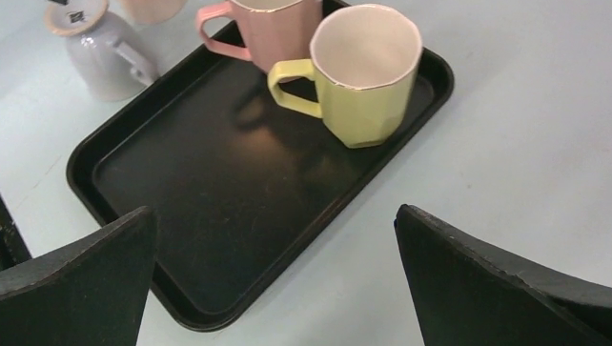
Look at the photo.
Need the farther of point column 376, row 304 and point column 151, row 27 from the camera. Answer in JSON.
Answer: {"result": "point column 151, row 27"}
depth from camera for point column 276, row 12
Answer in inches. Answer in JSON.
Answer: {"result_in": 13.2}
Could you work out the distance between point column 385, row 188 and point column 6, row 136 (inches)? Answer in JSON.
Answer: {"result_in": 16.5}
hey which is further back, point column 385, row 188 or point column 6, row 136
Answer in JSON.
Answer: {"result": "point column 6, row 136"}
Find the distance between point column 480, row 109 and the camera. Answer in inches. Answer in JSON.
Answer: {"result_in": 16.0}
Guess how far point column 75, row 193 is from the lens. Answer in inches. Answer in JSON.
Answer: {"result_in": 14.6}
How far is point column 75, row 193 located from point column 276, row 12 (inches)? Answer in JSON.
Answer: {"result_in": 9.7}
